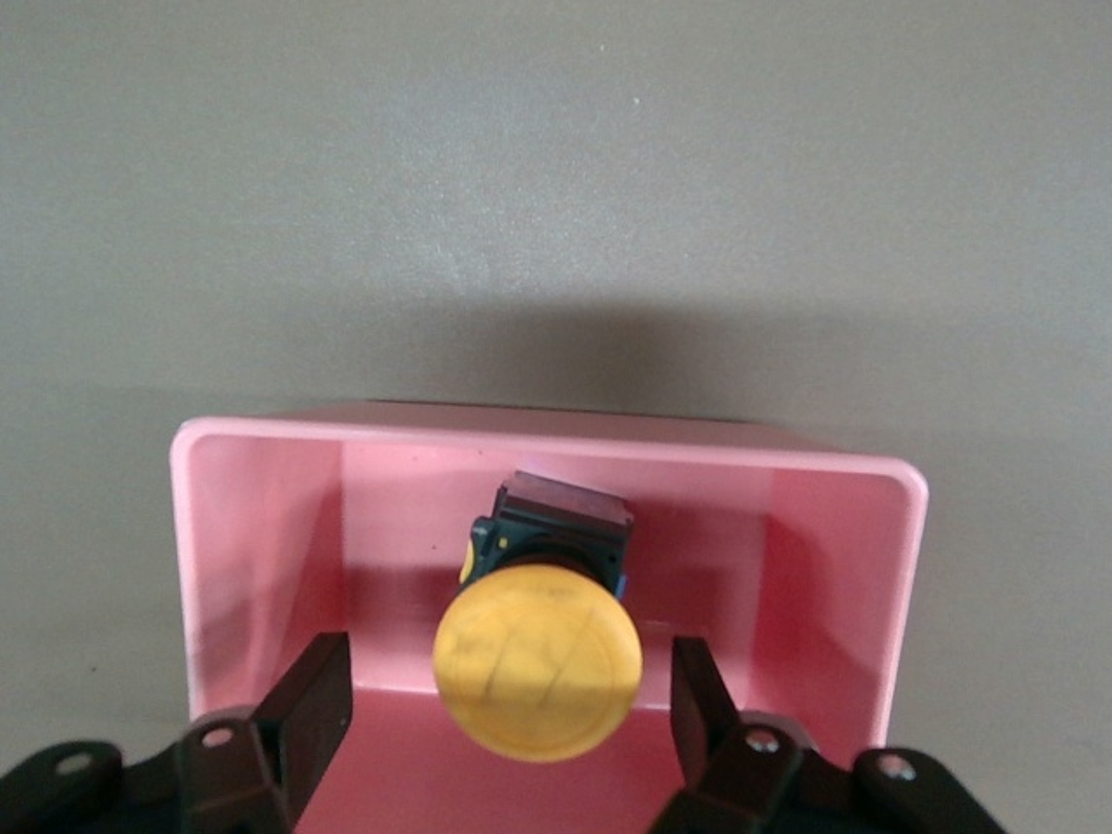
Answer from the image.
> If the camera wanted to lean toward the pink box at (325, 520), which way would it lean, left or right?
Left.
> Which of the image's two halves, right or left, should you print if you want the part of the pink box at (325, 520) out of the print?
Right.
